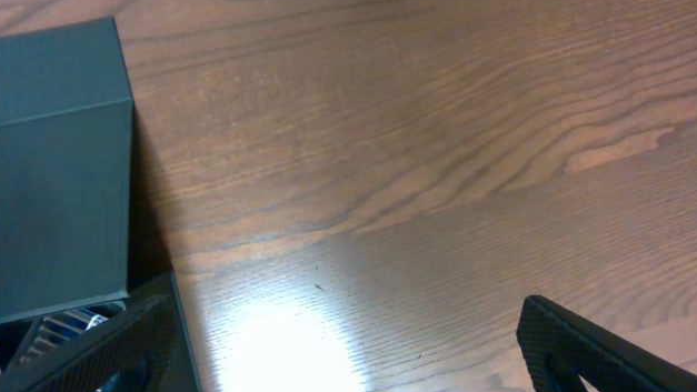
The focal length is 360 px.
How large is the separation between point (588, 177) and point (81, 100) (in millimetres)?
497

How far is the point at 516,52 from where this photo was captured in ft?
1.16

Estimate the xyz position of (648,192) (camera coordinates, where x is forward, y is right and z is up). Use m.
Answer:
(0.370, 0.308, 0.004)

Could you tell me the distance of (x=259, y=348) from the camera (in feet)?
1.17

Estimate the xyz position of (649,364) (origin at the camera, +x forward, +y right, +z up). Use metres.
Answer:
(0.064, 0.054, -0.030)

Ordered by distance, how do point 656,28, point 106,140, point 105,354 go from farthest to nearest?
1. point 656,28
2. point 106,140
3. point 105,354

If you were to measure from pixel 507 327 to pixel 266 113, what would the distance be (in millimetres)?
323

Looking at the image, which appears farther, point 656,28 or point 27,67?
point 656,28

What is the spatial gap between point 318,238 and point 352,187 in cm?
6.0

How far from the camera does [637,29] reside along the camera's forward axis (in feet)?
1.18

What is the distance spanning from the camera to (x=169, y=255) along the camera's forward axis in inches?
13.64

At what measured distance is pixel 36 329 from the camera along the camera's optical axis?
1.030 feet

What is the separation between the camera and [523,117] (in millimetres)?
357

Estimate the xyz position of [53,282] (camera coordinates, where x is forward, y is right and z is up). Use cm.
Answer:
(26.7, -22.2, -6.5)

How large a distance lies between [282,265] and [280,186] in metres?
0.08

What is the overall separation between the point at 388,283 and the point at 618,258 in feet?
0.79

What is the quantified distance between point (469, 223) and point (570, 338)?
0.29m

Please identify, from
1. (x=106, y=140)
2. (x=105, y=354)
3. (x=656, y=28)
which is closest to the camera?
(x=105, y=354)

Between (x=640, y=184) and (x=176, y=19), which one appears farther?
(x=640, y=184)

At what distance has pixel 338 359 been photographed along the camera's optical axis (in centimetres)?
36.2

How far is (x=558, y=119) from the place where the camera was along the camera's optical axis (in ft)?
1.18

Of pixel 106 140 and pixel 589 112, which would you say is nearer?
pixel 106 140

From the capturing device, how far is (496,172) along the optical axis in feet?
1.18
